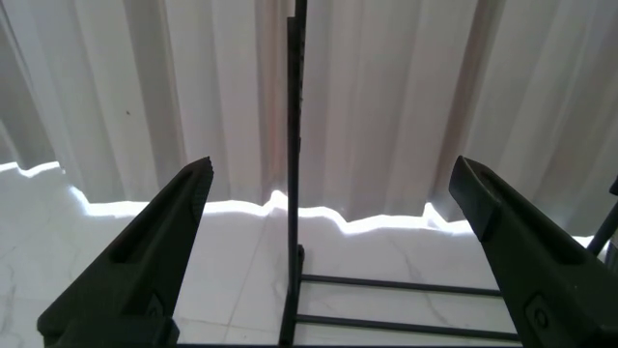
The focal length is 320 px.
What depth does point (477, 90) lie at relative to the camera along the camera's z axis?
906 mm

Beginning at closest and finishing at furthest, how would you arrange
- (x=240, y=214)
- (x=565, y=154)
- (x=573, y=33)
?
(x=573, y=33) < (x=565, y=154) < (x=240, y=214)

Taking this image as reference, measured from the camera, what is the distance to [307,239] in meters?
1.134

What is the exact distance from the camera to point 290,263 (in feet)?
2.736

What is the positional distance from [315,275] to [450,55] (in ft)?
2.492

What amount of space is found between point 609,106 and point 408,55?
59.4cm

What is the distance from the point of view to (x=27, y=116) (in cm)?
124.6

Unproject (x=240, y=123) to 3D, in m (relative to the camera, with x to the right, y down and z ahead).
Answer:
(-0.208, -0.175, 1.034)

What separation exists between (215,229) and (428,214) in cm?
77.6

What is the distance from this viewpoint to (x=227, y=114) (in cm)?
101.9

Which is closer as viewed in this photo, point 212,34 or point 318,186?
point 212,34

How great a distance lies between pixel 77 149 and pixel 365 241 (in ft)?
3.440

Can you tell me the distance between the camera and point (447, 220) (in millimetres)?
1113

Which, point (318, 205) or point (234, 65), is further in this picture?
point (318, 205)

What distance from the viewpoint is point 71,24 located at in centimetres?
88.9

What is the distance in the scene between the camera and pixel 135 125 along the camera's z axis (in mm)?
1043

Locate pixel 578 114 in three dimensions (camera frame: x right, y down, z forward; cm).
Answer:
(78.3, -17.6, 88.0)

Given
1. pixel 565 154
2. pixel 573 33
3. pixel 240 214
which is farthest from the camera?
pixel 240 214

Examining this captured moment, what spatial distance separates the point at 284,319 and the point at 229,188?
0.526 metres

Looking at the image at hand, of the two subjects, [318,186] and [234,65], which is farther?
[318,186]

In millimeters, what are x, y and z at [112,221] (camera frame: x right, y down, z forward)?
(-721, 171, 1177)

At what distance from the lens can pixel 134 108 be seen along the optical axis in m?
1.017

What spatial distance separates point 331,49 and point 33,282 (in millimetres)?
1128
